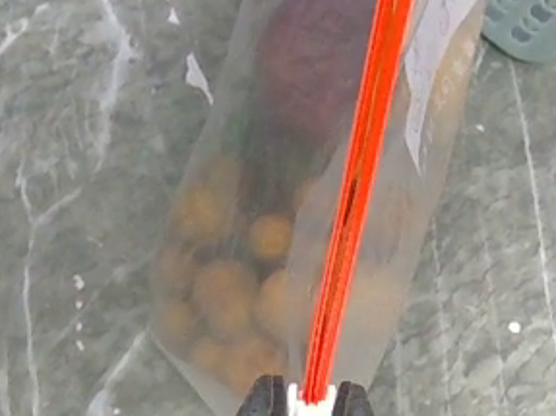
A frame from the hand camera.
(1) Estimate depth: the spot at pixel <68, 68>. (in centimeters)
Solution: 41.2 centimeters, roughly.
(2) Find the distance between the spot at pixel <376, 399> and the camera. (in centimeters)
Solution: The spot at pixel <376, 399> sits about 38.1 centimeters away.
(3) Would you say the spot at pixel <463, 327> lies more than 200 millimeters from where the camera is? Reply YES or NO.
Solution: YES.
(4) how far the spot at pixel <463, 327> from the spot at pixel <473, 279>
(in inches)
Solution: 1.2 inches or so.
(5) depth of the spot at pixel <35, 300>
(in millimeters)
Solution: That's 356 millimeters.
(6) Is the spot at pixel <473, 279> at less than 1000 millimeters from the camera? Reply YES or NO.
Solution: YES.
